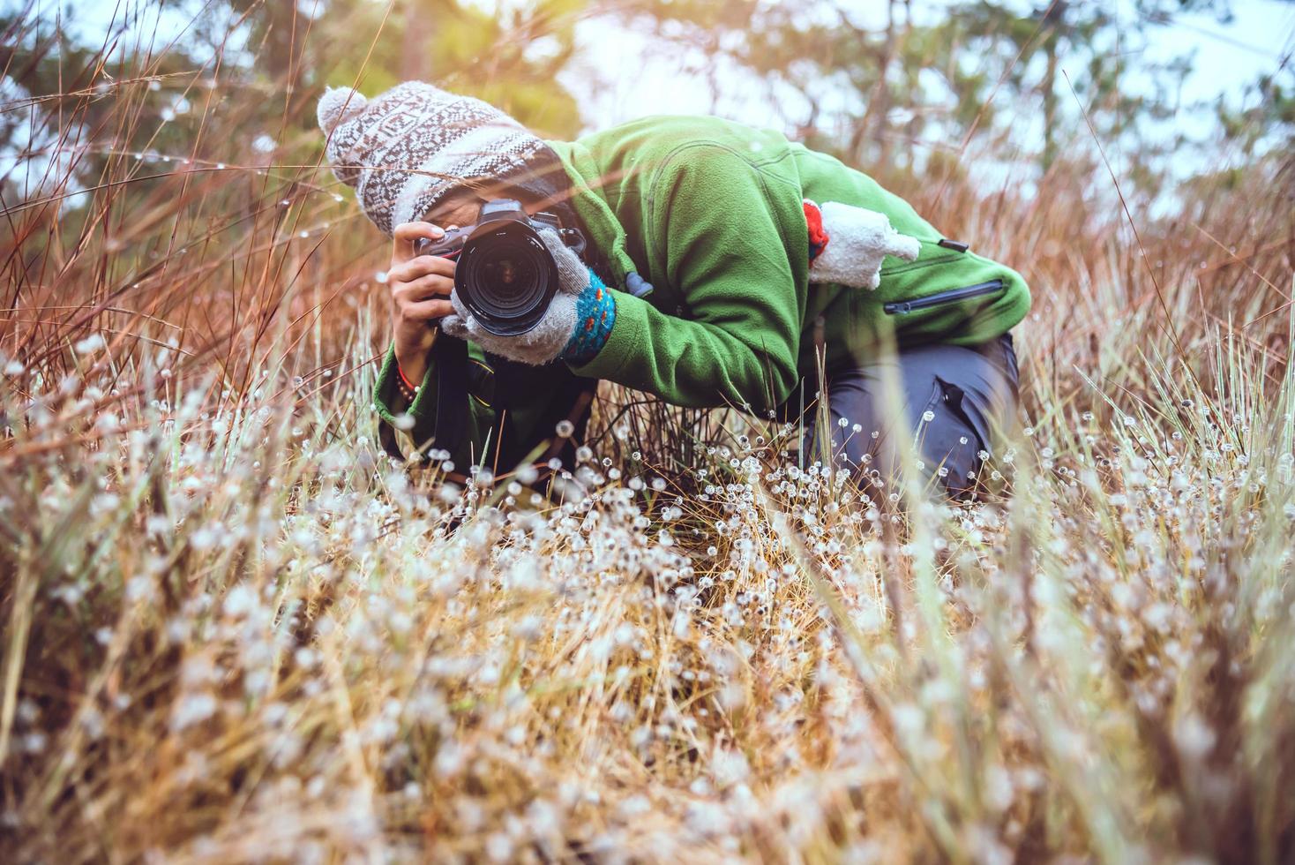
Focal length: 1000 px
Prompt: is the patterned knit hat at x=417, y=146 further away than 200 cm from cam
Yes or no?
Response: No

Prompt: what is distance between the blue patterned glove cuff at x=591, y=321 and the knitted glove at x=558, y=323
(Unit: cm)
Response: Approximately 4.6 cm.

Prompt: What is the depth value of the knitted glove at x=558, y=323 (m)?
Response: Somewhere near 1.121 m.

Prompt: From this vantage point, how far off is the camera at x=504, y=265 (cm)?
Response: That's 112.5 cm.

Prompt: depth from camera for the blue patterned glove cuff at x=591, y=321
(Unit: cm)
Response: The camera is 115.1 cm from the blue patterned glove cuff at x=591, y=321.

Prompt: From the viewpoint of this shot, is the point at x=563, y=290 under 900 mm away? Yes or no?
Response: No

